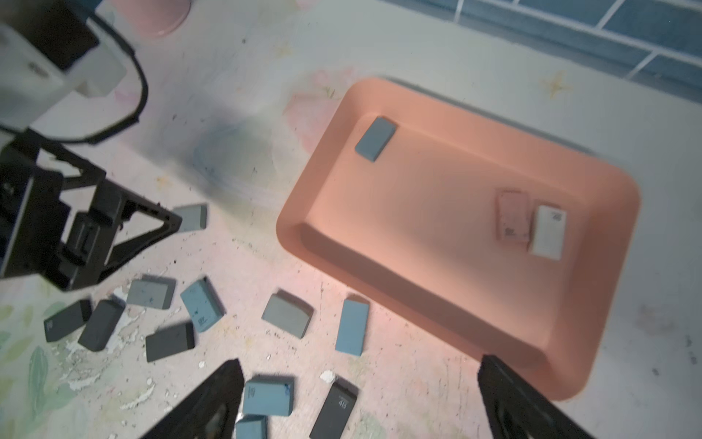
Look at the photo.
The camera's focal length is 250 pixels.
Carrying the white eraser at 549,218 to the grey-blue eraser at 374,141 means a horizontal move to the left in the frame.
Moving the grey eraser at 193,214 over to the pink eraser at 513,202 requires a horizontal shift in the frame to the right.
The white eraser at 549,218 is the target; the vertical direction the grey-blue eraser at 374,141 needs to travel in the image is down.
